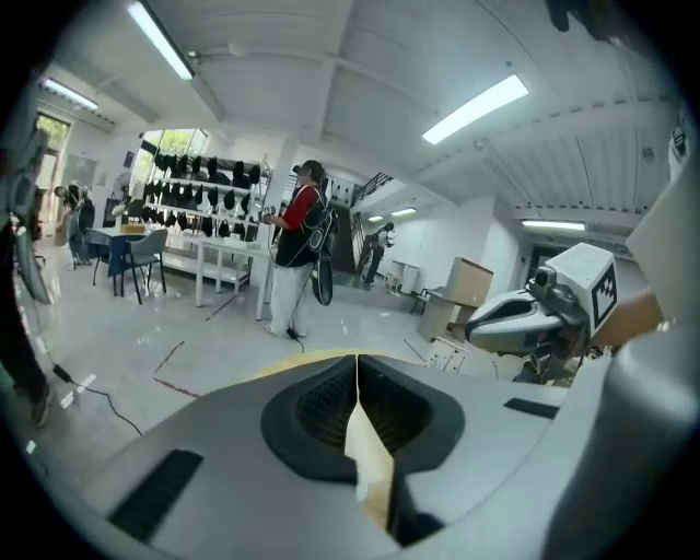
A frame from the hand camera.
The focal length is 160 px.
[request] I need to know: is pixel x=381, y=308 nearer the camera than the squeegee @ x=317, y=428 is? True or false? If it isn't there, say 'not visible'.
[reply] not visible
[request] what depth is pixel x=419, y=347 at
Give it in m. A rough figure will do.
[reply] ~2.1 m.
[request] Find a person and give the pixel. If it isn't there, say 'not visible'.
[reply] x=296, y=235
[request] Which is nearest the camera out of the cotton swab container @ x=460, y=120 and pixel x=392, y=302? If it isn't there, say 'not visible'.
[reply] not visible
